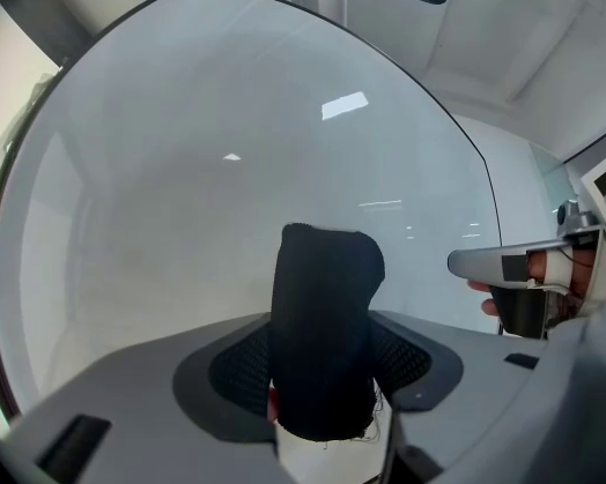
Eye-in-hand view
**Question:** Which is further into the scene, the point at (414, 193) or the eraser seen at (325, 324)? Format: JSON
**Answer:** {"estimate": "point at (414, 193)"}

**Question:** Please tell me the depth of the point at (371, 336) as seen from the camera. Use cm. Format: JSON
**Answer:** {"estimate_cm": 9.5}

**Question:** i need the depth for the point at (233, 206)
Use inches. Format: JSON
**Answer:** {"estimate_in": 4.9}

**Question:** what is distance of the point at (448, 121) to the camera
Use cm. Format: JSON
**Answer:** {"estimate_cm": 34.7}

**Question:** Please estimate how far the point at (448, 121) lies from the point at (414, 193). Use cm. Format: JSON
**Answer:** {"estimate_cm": 42.5}

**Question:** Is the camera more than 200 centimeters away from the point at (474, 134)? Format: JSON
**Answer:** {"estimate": false}

